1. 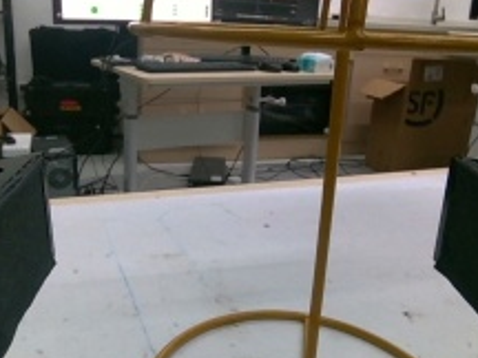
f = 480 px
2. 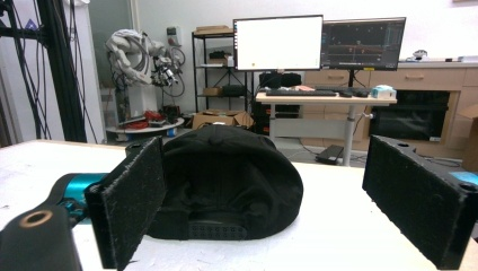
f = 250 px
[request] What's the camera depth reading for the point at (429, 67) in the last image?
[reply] 2.16 meters
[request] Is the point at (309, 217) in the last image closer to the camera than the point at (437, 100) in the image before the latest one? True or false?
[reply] true
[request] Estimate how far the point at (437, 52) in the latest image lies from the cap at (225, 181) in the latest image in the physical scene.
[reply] 3.20 meters
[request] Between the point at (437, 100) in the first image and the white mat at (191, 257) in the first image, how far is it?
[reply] 2.59 meters
